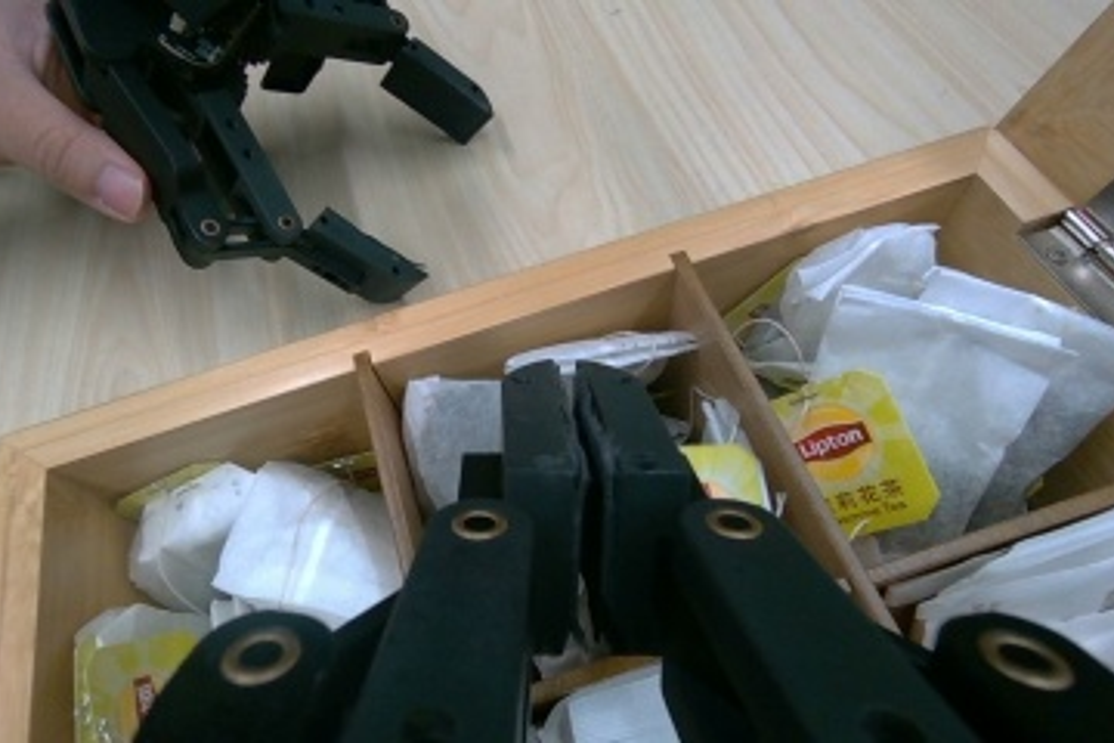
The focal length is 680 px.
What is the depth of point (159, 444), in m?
0.140
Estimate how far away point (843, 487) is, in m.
0.131
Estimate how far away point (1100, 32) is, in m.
0.132
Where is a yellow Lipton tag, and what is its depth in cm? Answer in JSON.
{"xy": [843, 419], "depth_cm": 13.1}
